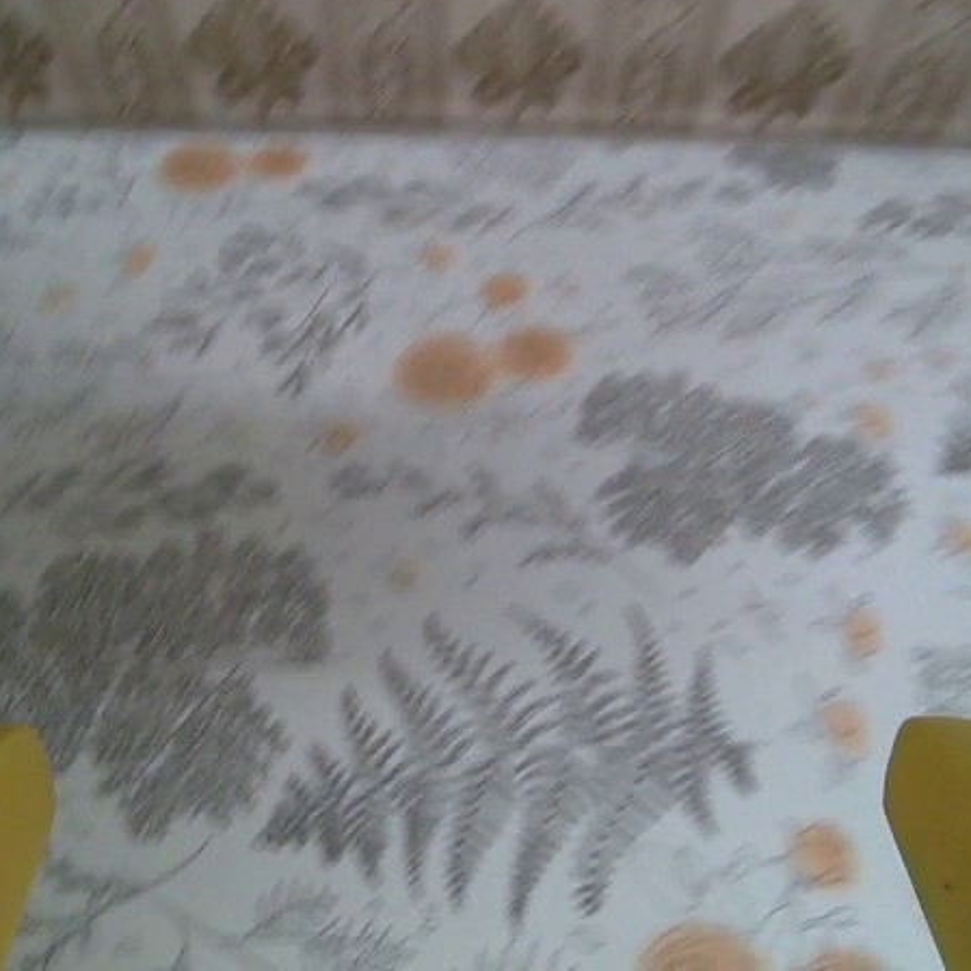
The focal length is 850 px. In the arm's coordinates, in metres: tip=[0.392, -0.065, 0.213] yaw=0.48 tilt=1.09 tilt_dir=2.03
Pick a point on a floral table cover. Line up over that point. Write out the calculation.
Floral table cover: pixel (468, 431)
Going straight down, the gripper lands at: (444, 952)
Error right in the picture ≈ 0.009 m
Error up in the picture ≈ 0.182 m
Picture right, in the arm's axes = (cos(yaw), sin(yaw)) = (cos(0.48), sin(0.48)) = (0.887, 0.462)
Picture up, in the arm's axes = (-sin(yaw), cos(yaw)) = (-0.462, 0.887)
Move = error right * picture right + error up * picture up = 0.009 * (0.887, 0.462) + 0.182 * (-0.462, 0.887) = (-0.076, 0.166) m
New position = tip + move = (0.392, -0.065) + (-0.076, 0.166) = (0.316, 0.101) m
Length of the move = sqrt((-0.076)^2 + 0.166^2) = 0.183 m
Lined up before moving (within 0.02 m)? 0.183 >= 0.02, so no
